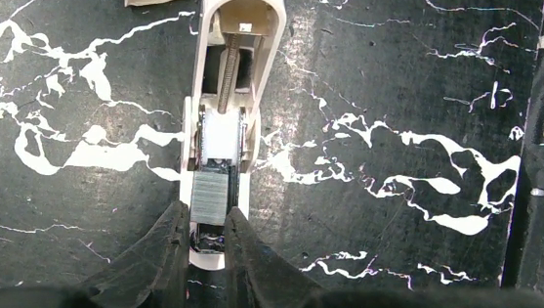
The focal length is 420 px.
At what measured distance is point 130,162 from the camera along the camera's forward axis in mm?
164

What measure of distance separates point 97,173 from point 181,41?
0.06m

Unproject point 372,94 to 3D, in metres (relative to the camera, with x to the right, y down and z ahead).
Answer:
(0.043, -0.026, 0.191)

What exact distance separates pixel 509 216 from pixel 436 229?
0.04m

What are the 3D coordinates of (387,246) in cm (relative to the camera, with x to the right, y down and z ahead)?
(4.9, 4.0, 18.9)

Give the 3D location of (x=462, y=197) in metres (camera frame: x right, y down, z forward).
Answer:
(0.083, 0.019, 0.199)

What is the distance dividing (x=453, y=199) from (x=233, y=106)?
0.11m

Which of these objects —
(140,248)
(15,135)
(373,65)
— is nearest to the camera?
(140,248)

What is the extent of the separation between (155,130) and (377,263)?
0.11m

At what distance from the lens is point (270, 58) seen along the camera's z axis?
0.413 feet

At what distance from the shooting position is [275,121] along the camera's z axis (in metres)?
0.18

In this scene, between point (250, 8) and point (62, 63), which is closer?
point (250, 8)

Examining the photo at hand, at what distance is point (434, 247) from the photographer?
0.639ft

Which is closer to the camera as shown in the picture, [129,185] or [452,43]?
[129,185]

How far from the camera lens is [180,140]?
0.548ft

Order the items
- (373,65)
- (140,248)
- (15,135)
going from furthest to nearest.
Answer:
(373,65)
(15,135)
(140,248)

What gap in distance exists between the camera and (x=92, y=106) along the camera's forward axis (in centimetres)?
16.1

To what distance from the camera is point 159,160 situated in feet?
0.55

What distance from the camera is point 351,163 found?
18.7 centimetres

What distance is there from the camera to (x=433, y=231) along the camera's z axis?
7.68 inches

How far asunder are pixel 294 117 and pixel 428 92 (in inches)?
2.45

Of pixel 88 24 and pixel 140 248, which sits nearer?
pixel 140 248

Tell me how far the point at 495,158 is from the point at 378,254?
7.0 centimetres
